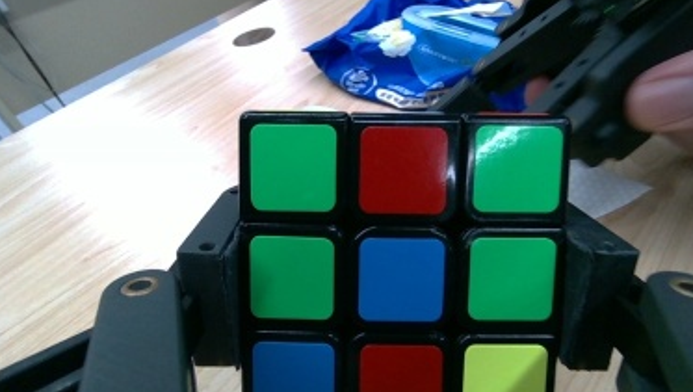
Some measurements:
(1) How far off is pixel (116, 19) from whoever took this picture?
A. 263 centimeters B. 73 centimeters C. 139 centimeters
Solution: C
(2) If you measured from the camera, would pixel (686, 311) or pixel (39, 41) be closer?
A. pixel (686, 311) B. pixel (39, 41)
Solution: A
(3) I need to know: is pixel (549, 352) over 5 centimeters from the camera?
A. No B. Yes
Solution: B
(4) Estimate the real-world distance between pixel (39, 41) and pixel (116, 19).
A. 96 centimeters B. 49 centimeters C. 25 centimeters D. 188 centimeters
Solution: C
